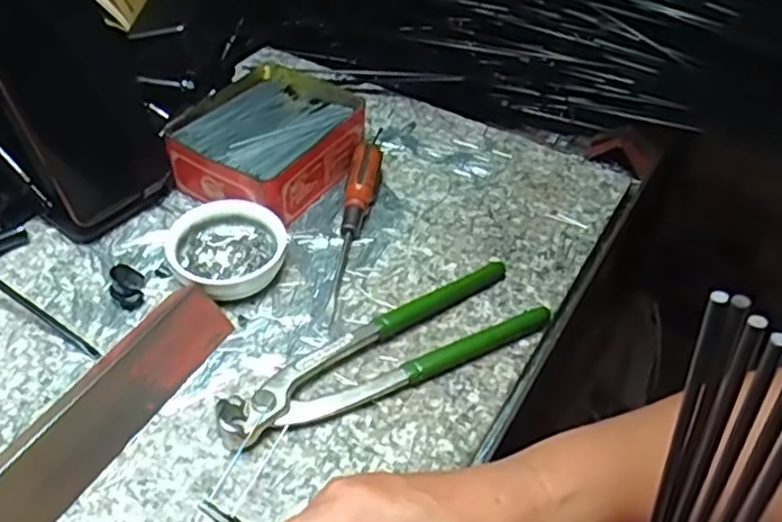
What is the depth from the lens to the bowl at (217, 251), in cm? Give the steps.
Opposite edges: (164, 250), (287, 250)
Real size parallel to the image plane ≈ 7.7 cm
Size in pixels = 287 - 164 = 123 px
Focal length ≈ 700 px
Depth = focal length × real size / size in pixels = 700 × 7.7 / 123 = 43.8 cm
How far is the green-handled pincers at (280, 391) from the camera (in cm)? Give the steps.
Opposite edges: (233, 450), (537, 307)
Real size parallel to the image plane ≈ 18.9 cm
Size in pixels = √((537 - 233)² + (450 - 307)²) = 336 px
Depth = focal length × real size / size in pixels = 700 × 18.9 / 336 = 39.4 cm
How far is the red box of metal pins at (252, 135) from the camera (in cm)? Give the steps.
Opposite edges: (164, 137), (363, 137)
Real size parallel to the image plane ≈ 14.4 cm
Size in pixels = 363 - 164 = 199 px
Depth = focal length × real size / size in pixels = 700 × 14.4 / 199 = 50.7 cm
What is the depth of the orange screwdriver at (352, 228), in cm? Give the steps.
Opposite edges: (379, 131), (328, 325)
Real size parallel to the image plane ≈ 13.1 cm
Size in pixels = √((379 - 328)² + (325 - 131)²) = 201 px
Depth = focal length × real size / size in pixels = 700 × 13.1 / 201 = 45.6 cm
